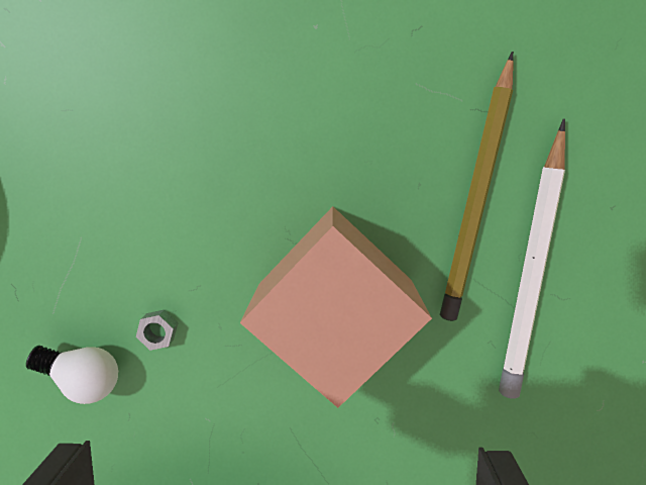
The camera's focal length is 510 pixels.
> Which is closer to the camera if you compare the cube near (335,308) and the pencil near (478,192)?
cube
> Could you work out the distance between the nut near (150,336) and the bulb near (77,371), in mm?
35
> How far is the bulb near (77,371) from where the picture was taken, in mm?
230
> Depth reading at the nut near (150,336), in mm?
247
